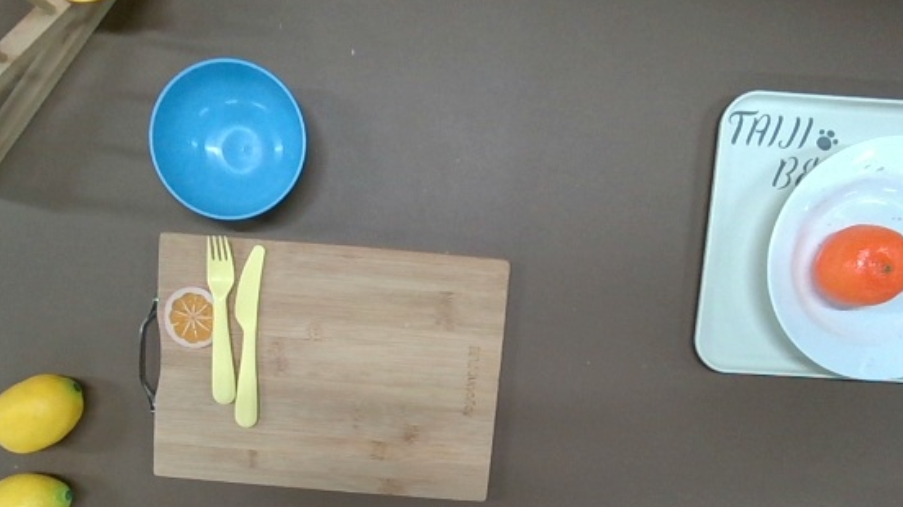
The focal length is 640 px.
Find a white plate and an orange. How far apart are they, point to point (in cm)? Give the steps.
White plate: pixel (874, 182), depth ≈ 59.8 cm
Orange: pixel (862, 264), depth ≈ 55.9 cm
Difference across the image ≈ 9.1 cm
Depth difference = 59.8 − 55.9 = 3.9 cm
Distance = √(difference across the image² + depth difference²) = √(9.1² + 3.9²) = 9.9 cm
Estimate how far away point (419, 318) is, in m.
0.599
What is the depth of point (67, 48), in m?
0.568
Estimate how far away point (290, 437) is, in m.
0.615
